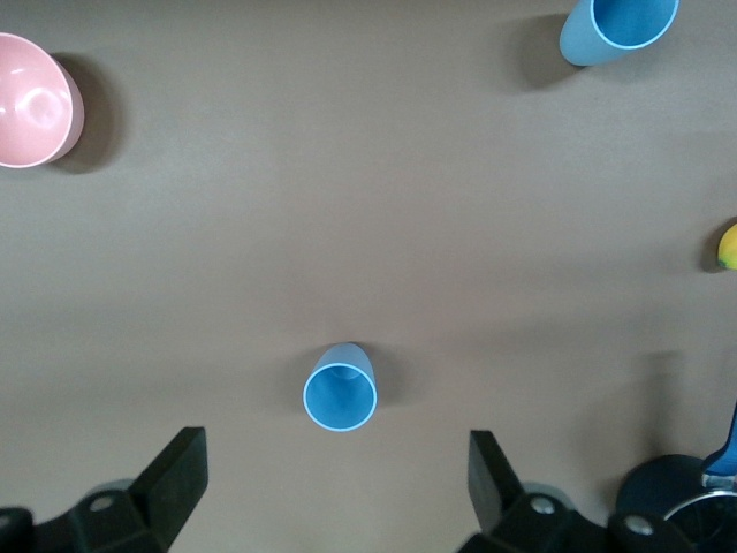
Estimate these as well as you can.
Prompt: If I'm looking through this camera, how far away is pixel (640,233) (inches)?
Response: The camera is 21.0 inches from pixel (640,233).

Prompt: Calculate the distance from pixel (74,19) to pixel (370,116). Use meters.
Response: Roughly 0.352 meters in a straight line.

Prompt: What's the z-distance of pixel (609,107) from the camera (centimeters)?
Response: 50.8 centimeters, roughly.

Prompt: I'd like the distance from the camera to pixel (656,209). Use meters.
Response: About 0.528 meters from the camera.

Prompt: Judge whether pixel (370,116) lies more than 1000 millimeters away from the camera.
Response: No.

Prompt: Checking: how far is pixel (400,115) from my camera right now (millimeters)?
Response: Close to 514 millimeters.

